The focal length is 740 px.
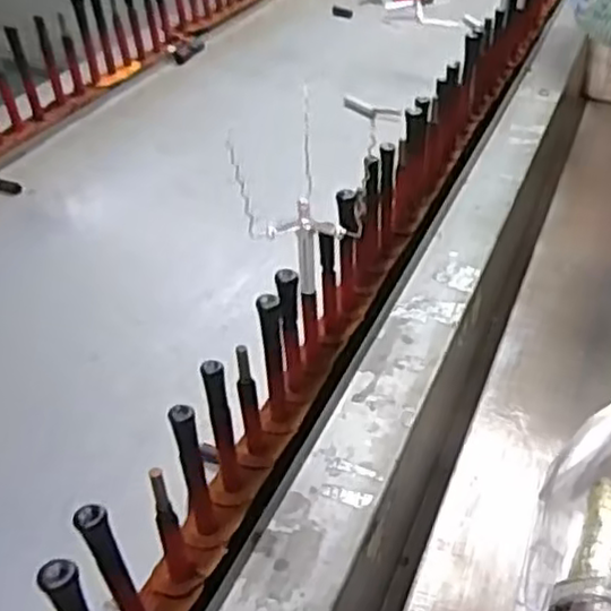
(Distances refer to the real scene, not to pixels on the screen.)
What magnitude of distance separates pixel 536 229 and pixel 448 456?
2.150 feet

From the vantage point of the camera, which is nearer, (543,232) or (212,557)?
(212,557)

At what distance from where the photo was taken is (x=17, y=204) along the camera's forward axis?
1.18m

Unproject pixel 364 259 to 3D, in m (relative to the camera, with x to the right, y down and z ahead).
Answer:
(0.077, -0.052, 0.933)

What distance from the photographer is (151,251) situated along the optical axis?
1103mm

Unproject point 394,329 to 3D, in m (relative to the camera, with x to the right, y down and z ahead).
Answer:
(0.111, 0.031, 0.917)

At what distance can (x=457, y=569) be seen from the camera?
2.679 ft

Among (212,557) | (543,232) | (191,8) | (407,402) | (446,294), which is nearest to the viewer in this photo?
(212,557)

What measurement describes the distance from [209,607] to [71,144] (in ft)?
2.94

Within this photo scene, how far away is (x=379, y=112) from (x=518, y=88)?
0.32 meters

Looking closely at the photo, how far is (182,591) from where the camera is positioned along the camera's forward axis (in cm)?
59.9

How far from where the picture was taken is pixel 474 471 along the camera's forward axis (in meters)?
0.95

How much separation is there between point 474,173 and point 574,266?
27.0cm

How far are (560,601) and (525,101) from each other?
41.97 inches

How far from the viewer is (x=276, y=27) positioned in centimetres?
179.0

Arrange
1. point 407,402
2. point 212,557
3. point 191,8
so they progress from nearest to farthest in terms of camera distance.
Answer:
point 212,557 < point 407,402 < point 191,8

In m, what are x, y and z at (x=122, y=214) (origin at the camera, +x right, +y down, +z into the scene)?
(-0.252, -0.120, 1.173)

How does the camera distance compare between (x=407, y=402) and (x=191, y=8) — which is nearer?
(x=407, y=402)

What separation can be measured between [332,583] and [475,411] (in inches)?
19.16

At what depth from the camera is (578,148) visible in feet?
5.99

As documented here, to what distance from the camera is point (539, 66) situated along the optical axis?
5.510 ft

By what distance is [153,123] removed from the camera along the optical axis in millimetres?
1359

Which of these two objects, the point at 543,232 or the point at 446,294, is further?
the point at 543,232
